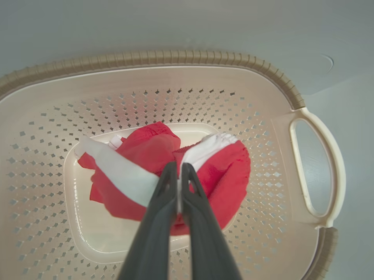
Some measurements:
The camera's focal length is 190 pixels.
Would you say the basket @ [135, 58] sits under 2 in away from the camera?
no
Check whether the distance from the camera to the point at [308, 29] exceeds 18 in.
no
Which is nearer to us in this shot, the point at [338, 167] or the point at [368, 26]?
The closer one is the point at [338, 167].
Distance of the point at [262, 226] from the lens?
Its depth is about 7.5 in.
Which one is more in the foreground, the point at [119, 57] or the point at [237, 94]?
The closer one is the point at [119, 57].
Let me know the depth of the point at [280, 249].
The camera is 6.5 in from the point at [280, 249].
